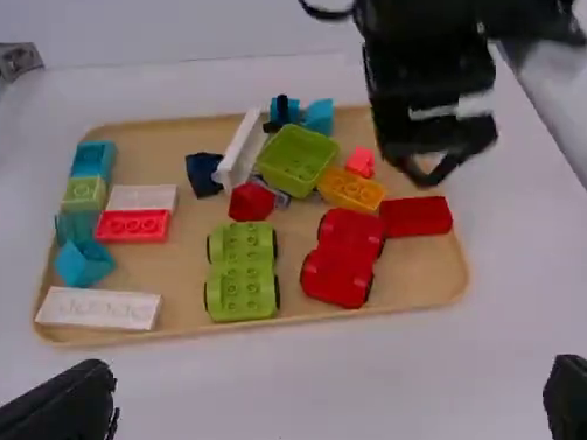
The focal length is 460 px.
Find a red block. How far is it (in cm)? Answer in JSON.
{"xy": [423, 215], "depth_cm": 44.0}
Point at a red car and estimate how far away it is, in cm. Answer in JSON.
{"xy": [334, 277], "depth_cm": 38.9}
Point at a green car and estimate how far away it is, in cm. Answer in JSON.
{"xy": [240, 292], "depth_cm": 38.6}
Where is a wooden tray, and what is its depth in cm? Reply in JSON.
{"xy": [423, 271], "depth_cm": 42.5}
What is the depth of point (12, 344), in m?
0.373
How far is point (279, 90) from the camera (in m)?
0.591
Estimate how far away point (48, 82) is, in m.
0.588
